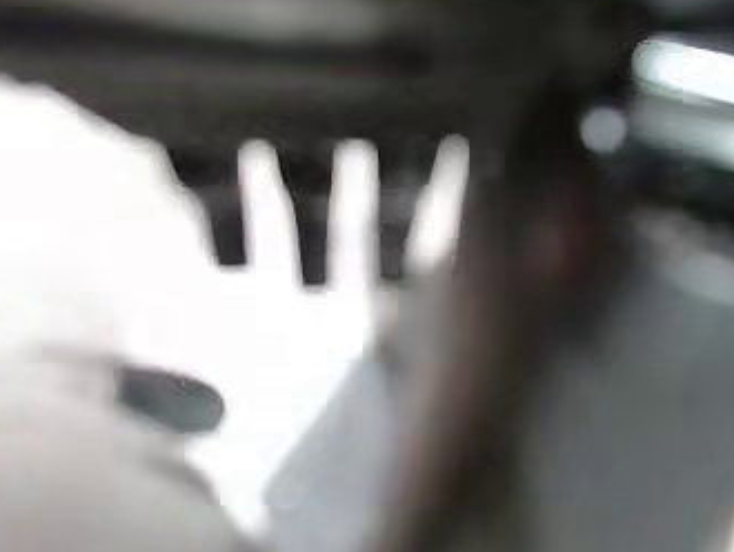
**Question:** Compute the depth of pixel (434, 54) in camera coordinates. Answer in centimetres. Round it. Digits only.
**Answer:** 5

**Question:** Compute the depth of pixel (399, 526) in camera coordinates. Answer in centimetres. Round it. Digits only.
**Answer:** 7

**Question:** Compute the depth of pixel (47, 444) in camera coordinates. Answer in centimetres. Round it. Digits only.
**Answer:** 7

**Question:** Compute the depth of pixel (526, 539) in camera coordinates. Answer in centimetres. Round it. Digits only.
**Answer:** 6

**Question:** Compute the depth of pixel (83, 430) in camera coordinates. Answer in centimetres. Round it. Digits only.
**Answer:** 8

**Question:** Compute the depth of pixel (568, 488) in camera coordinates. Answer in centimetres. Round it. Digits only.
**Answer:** 5

